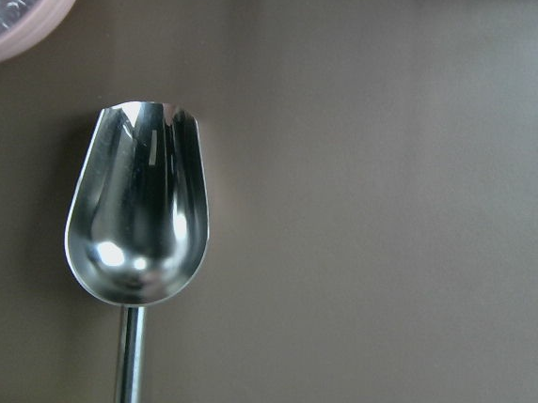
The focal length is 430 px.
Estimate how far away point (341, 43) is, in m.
0.350
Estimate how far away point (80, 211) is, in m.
0.306
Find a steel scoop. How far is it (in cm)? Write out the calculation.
Location: (140, 209)
Edge pixels: (65, 234), (197, 267)
Span in the image = √((197 − 65)² + (267 − 234)²) = 136 px
Physical span ≈ 9.3 cm
Distance = focal length × physical span / span in the image = 430 × 9.3 / 136 = 29.4 cm
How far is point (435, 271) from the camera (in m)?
0.367
